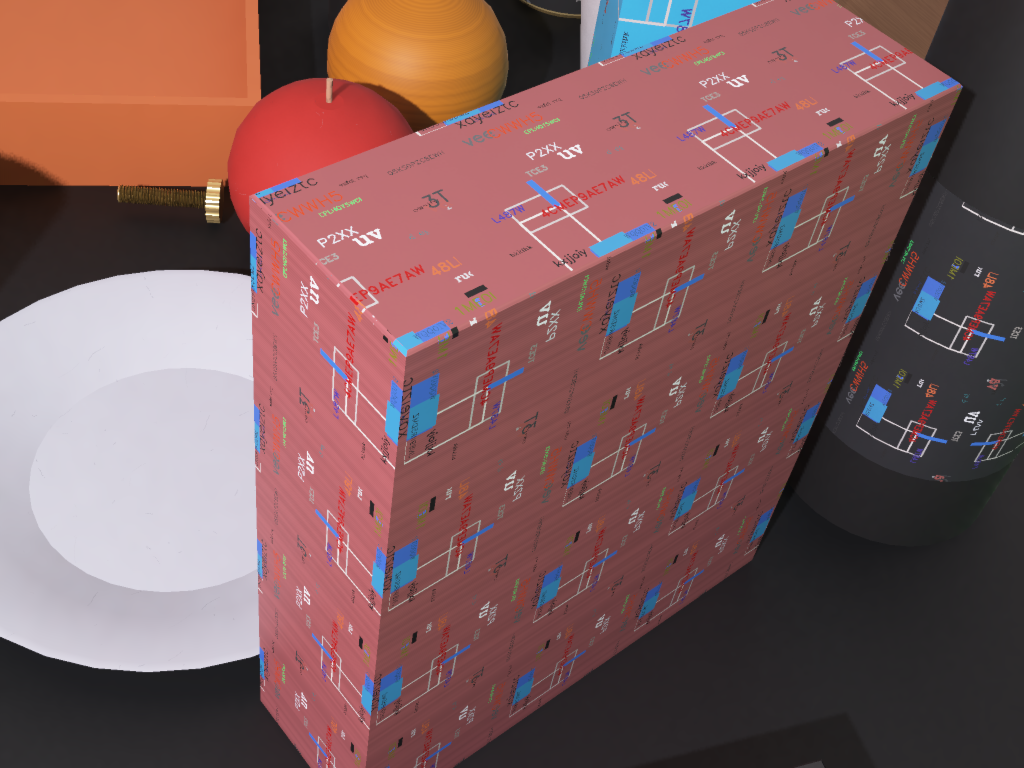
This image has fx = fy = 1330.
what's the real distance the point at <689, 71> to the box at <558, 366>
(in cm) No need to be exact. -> Looks like 9 centimetres.
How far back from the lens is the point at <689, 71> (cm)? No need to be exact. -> The point at <689, 71> sits about 33 centimetres away.
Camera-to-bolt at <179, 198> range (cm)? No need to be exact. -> About 57 centimetres.
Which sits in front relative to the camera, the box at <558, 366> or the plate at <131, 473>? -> The box sits closer.
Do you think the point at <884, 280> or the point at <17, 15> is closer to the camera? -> The point at <884, 280>, by the look of it.
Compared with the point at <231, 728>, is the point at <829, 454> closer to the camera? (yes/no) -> no
